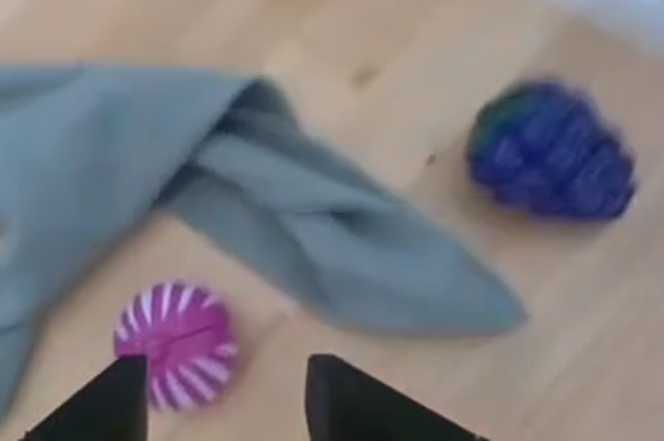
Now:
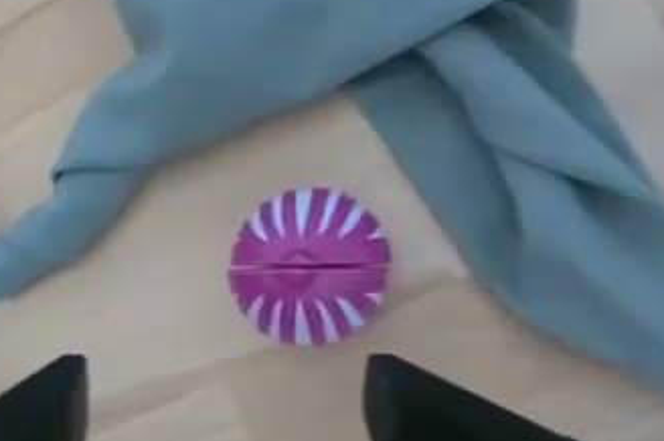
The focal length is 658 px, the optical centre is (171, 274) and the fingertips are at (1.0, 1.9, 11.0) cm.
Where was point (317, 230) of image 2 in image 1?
[161, 316]
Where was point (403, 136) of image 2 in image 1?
[213, 224]
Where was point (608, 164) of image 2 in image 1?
[349, 195]
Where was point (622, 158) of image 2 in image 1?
[359, 187]
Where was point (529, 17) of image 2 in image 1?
[256, 114]
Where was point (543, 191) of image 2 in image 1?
[317, 228]
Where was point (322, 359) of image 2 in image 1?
[221, 414]
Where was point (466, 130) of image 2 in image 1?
[251, 205]
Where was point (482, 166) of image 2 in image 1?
[271, 226]
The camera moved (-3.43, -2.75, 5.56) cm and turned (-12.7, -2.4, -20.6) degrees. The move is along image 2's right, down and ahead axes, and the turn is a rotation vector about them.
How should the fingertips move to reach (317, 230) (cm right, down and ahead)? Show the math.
In image 1: (161, 316)
Lens distortion: small
Without the rotation = (161, 316) rotated by (12.7, 2.4, 20.6) degrees = (200, 171)
Disparity in x = 200 − 317 = -117 px
Pixels from centre = 200 − 171 = 29 px
Depth = (focal length × move right − pixels from centre × move ahead) / disparity = (658 × (-3.43) − 29 × 5.56) / (-117) = (-2256.94 − 161.24) / (-117) = -2418.18 / (-117) = 20.7 cm
Right of the camera = (x − centre x) × depth / focal length = (317 − 171) × 20.7 / 658 = 4.6 cm
Down from the camera = (y − centre y) × depth / focal length = (230 − 274) × 20.7 / 658 = -1.4 cm
Offset = (right, down, depth) − fingertips = (4.6, -1.4, 20.7) − (1.0, 1.9, 11.0) = (3.6, -3.3, 9.7) cm
Would the fingertips close on that exact spot? no
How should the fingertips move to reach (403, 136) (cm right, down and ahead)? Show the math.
In image 1: (213, 224)
Lens distortion: small
Without the rotation = (213, 224) rotated by (12.7, 2.4, 20.6) degrees = (285, 99)
Disparity in x = 285 − 403 = -118 px
Pixels from centre = 285 − 171 = 114 px
Depth = (focal length × move right − pixels from centre × move ahead) / disparity = (658 × (-3.43) − 114 × 5.56) / (-118) = (-2256.94 − 633.84) / (-118) = -2890.78 / (-118) = 24.5 cm
Right of the camera = (x − centre x) × depth / focal length = (403 − 171) × 24.5 / 658 = 8.6 cm
Down from the camera = (y − centre y) × depth / focal length = (136 − 274) × 24.5 / 658 = -5.1 cm
Offset = (right, down, depth) − fingertips = (8.6, -5.1, 24.5) − (1.0, 1.9, 11.0) = (7.6, -7.0, 13.5) cm
Would the fingertips close on that exact spot? no
